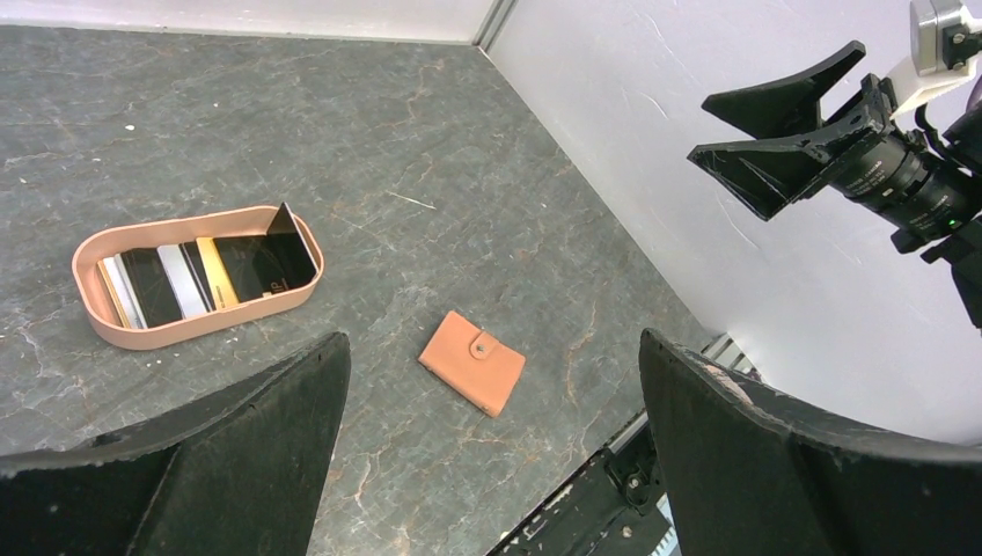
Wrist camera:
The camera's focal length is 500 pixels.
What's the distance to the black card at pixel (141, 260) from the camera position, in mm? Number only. 434
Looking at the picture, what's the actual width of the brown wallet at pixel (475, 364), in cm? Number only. 10
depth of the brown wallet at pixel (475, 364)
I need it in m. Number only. 0.55
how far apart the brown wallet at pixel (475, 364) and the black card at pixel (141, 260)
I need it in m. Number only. 0.33
